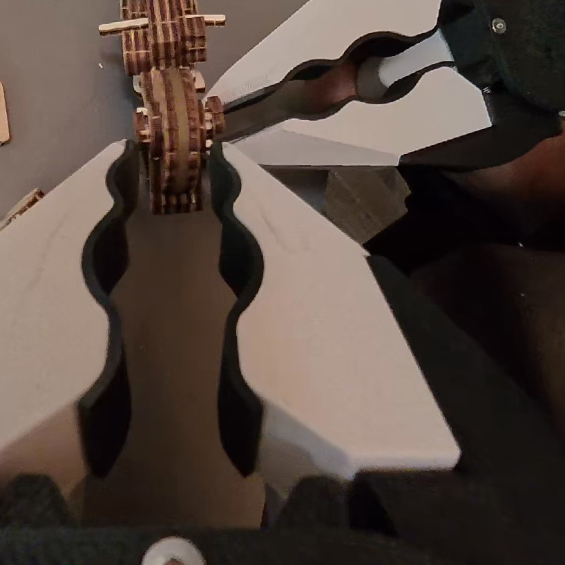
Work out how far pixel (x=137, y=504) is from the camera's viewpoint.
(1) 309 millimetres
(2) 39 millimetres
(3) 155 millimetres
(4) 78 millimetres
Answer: 3
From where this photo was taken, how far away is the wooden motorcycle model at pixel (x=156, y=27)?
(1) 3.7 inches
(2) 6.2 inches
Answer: 2
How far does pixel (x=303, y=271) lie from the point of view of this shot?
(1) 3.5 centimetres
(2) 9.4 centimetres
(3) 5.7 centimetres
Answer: 2
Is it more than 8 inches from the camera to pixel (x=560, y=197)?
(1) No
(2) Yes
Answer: 2
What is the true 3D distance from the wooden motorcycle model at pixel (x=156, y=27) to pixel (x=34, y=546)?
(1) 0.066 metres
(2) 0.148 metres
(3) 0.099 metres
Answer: 2
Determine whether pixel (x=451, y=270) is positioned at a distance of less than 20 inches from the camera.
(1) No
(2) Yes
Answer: 2
